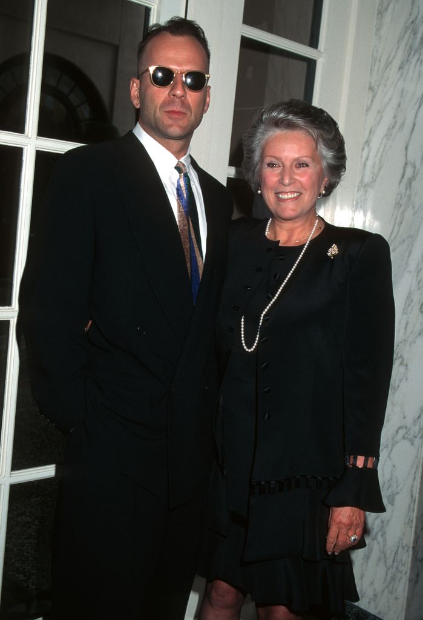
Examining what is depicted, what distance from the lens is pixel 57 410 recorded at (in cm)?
156

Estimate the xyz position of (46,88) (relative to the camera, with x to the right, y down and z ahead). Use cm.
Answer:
(-49, -67, 195)

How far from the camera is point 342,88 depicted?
9.00ft

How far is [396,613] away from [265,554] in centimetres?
126

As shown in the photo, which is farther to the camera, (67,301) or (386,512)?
(386,512)

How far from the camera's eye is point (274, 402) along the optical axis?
1749 millimetres

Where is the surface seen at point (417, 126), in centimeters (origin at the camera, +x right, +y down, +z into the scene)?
(83, -74, 261)

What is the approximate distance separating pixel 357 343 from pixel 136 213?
687 mm

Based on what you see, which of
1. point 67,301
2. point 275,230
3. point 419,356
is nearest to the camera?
point 67,301

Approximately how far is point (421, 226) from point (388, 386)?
104cm

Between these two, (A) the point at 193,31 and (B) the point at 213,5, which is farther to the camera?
(B) the point at 213,5

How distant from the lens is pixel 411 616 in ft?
8.87

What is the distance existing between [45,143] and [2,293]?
0.45m

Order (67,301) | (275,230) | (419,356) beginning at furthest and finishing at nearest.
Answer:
1. (419,356)
2. (275,230)
3. (67,301)

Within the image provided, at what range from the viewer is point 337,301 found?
1.78 m

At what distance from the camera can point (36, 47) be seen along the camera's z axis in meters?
1.82

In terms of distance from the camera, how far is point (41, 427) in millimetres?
2371

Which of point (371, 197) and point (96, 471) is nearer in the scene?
point (96, 471)

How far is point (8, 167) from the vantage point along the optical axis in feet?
5.99

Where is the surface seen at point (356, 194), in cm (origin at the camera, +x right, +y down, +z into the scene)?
(63, -50, 280)

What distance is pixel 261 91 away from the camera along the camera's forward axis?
256cm

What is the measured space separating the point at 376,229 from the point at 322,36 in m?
0.82

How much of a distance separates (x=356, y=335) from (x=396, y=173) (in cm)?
116
